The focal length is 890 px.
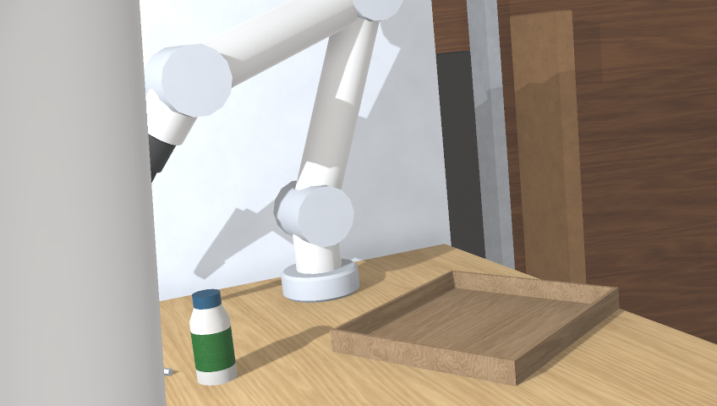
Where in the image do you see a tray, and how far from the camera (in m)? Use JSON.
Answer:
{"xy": [478, 325], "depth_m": 1.031}

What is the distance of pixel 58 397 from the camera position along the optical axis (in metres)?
0.24

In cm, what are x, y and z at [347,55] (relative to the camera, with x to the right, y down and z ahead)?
(-1.5, -19.8, 118.6)

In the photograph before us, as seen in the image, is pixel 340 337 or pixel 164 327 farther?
pixel 164 327

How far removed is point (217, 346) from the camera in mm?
930

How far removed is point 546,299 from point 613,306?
0.09 meters

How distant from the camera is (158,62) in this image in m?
1.01

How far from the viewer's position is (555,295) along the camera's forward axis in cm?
109.5

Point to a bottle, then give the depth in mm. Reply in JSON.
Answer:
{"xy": [211, 339], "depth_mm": 927}

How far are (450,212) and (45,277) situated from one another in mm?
2131

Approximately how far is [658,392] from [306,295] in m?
0.52

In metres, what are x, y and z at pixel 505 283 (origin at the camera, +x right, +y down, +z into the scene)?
(0.188, 0.104, 1.136)

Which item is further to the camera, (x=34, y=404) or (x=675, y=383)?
(x=675, y=383)

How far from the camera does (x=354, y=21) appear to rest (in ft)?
3.89

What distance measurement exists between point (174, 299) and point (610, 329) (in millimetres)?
618

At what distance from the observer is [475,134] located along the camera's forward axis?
92.66 inches

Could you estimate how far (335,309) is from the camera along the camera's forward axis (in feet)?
3.79

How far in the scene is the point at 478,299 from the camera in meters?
1.13
